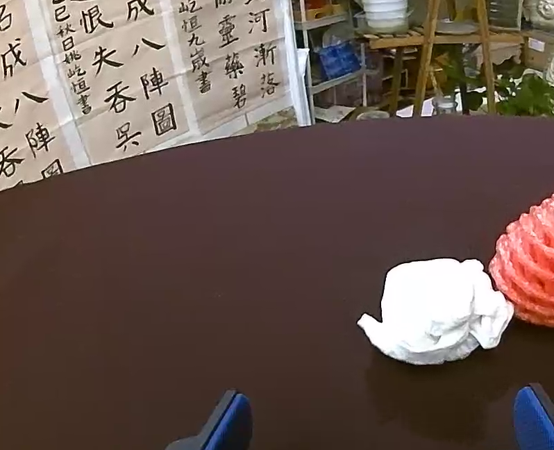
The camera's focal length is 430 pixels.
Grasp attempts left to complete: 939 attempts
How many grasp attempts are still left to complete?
There are 939 attempts left to complete.

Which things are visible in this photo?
The photo shows a dark tabletop, a crumpled white wad, a red ridged object, gripper fingers, sheets of calligraphy, shelving, wooden legs and green foliage.

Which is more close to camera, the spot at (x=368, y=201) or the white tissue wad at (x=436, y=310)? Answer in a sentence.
Comparing the spot at (x=368, y=201) with the white tissue wad at (x=436, y=310), the nearer to the camera is the white tissue wad at (x=436, y=310).

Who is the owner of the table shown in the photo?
The photo does not show who owns the table, so this cannot be determined.

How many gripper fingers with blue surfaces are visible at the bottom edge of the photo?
Two gripper fingers.

